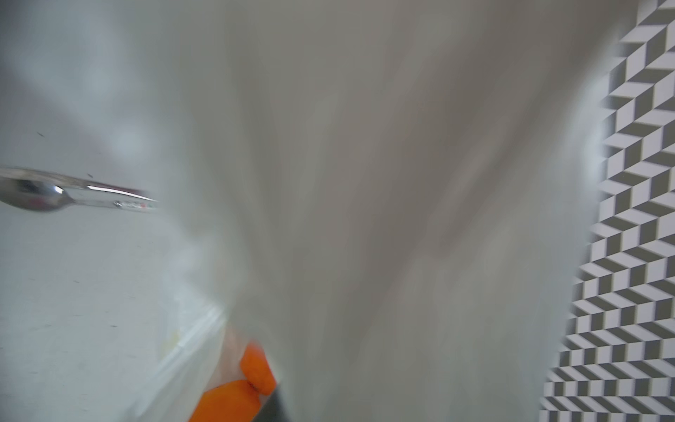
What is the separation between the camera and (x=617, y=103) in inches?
11.93

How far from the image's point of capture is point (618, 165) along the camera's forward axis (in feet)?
1.07

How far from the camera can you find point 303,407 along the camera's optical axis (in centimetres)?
7.4

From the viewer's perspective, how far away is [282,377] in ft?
0.80

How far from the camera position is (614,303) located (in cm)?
37.8

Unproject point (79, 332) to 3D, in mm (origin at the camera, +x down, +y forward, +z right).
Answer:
(105, 239, -279)

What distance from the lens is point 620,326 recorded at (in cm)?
37.9

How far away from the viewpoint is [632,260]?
347 millimetres

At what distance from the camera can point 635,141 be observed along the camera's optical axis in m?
0.31

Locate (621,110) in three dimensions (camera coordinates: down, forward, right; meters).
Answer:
(-0.135, 0.305, 0.345)

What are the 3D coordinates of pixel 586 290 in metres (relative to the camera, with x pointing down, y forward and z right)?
(0.109, 0.399, 0.394)

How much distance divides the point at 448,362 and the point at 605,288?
386 mm

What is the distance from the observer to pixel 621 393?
0.40m

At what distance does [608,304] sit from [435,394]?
50.0 centimetres
